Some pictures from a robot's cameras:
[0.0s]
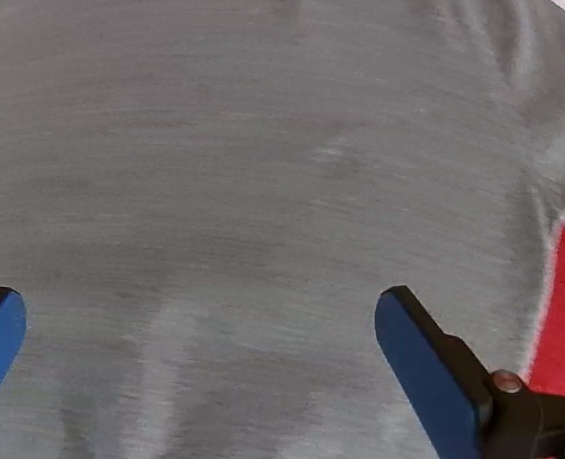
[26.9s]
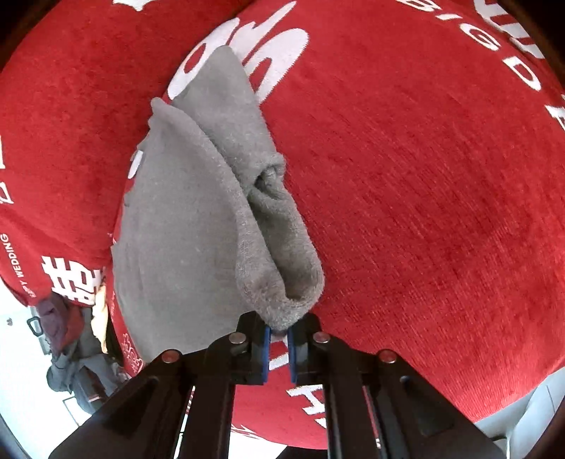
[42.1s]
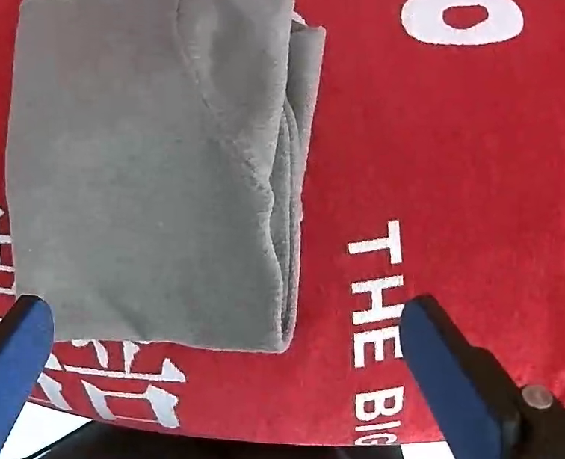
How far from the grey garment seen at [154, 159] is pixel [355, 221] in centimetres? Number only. 15.1
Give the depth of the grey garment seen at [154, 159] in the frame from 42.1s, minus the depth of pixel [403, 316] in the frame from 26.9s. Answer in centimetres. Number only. 20.1
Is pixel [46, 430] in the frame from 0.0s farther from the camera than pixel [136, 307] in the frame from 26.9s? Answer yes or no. No
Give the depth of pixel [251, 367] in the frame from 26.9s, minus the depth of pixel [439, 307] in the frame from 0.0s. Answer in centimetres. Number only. -14.3
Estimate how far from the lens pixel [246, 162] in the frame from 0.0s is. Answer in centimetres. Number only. 21.2
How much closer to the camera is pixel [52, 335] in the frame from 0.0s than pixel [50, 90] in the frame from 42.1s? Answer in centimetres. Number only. 9.2
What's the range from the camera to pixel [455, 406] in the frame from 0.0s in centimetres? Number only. 7.7
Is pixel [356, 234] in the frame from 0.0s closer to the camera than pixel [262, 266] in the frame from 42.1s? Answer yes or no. Yes
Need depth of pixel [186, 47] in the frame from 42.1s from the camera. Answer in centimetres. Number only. 29.3
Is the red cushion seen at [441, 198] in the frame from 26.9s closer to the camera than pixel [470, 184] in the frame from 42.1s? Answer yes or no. Yes
